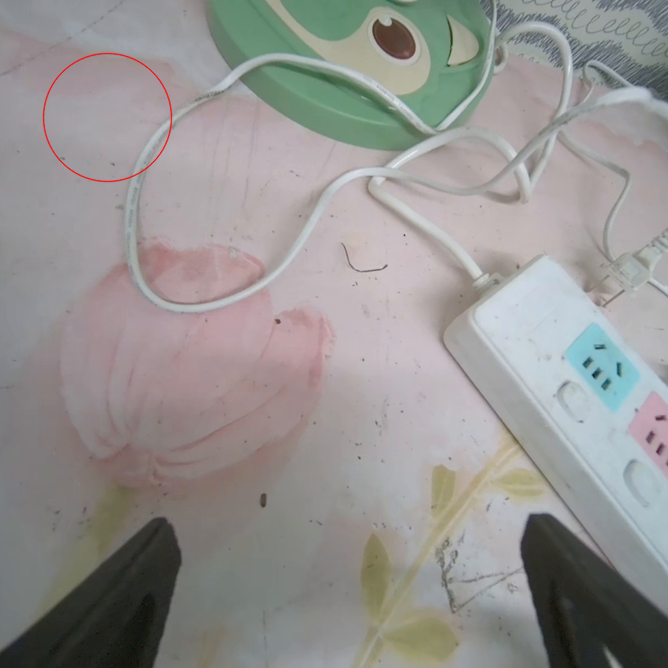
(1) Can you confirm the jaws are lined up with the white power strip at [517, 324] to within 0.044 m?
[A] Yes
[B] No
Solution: B
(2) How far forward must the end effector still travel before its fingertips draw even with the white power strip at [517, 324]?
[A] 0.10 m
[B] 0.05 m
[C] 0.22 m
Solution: A
